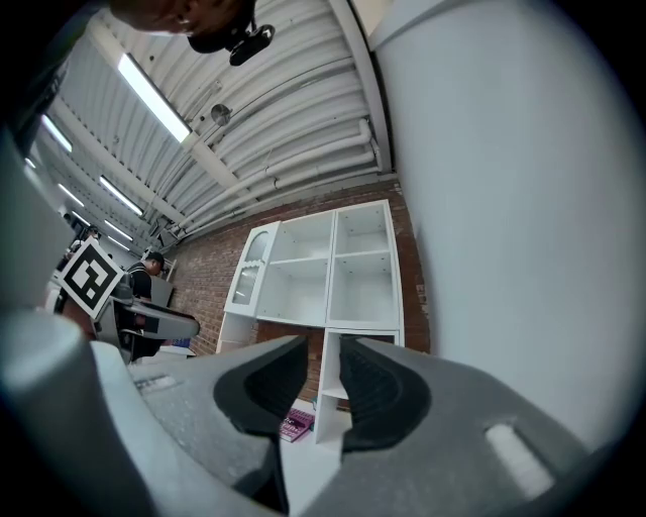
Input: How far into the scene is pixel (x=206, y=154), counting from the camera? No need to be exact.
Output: 1.36 m
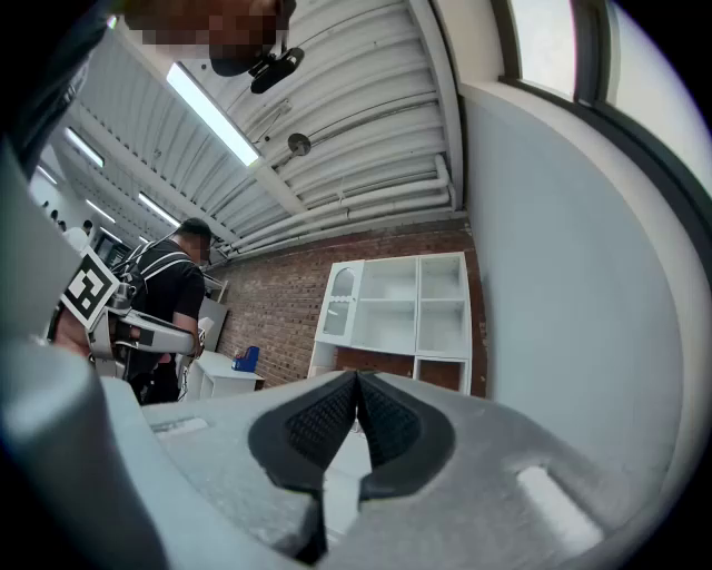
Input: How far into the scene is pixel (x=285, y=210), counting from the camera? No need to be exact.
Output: 2.28 m
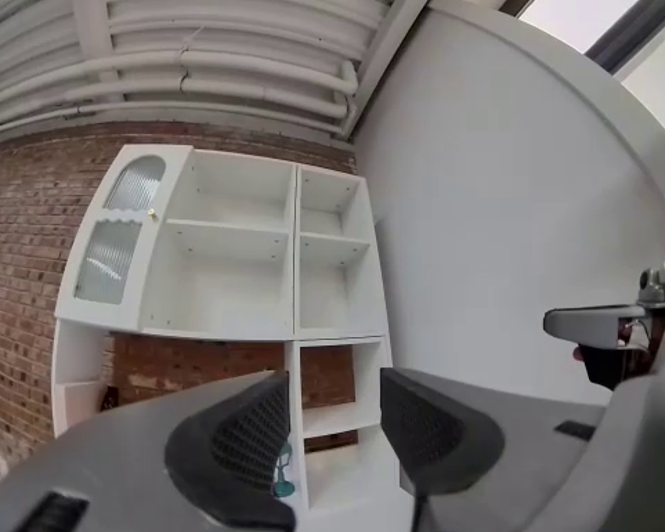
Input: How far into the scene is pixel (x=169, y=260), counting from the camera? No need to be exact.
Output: 0.57 m
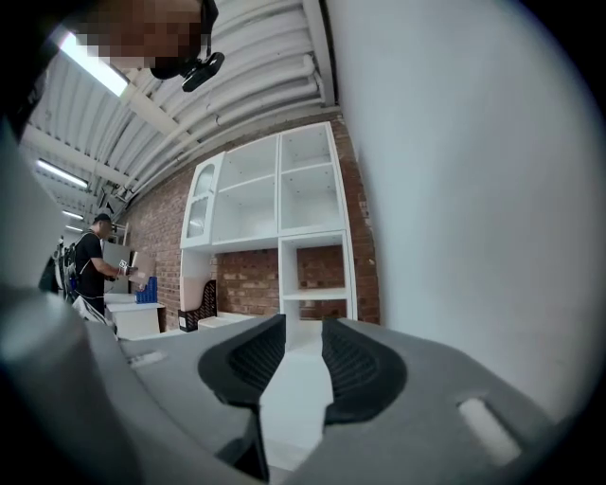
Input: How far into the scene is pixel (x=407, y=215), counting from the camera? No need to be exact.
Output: 0.41 m
